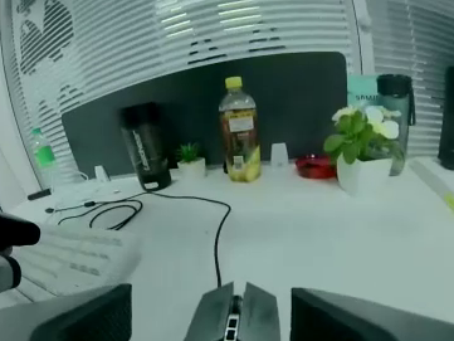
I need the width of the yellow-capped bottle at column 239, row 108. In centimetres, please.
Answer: Approximately 6.1cm.
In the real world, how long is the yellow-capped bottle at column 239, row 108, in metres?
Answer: Approximately 0.199m.
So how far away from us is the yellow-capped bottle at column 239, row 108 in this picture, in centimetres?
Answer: The yellow-capped bottle at column 239, row 108 sits about 31.8cm away.
